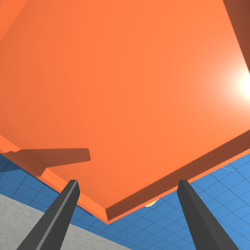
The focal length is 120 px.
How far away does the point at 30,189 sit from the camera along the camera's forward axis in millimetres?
179

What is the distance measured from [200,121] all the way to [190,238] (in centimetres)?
24.5

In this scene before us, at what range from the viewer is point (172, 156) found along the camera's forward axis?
0.14m

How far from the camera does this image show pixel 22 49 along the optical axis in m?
0.10

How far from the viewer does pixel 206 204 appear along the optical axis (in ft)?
0.58

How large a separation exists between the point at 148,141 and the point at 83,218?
0.18m

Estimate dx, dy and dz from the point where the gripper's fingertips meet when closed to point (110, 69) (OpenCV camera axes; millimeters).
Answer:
(-16, -98, 14)

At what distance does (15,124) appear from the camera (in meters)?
0.13

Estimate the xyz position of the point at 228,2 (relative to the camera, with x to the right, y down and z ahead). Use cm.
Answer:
(7.8, -9.1, 8.3)

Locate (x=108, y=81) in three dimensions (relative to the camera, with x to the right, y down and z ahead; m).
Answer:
(-0.015, -0.040, 0.111)

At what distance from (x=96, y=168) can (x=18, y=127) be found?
9.8cm

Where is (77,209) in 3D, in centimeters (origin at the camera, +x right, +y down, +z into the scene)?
(-7.5, 13.6, 19.3)

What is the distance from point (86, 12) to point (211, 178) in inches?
9.05

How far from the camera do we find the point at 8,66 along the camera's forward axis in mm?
111

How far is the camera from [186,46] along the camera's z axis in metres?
0.10

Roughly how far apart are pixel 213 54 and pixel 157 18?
55mm

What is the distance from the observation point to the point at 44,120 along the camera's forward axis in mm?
130

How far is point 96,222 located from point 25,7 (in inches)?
11.09

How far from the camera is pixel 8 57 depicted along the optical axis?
10.8 cm
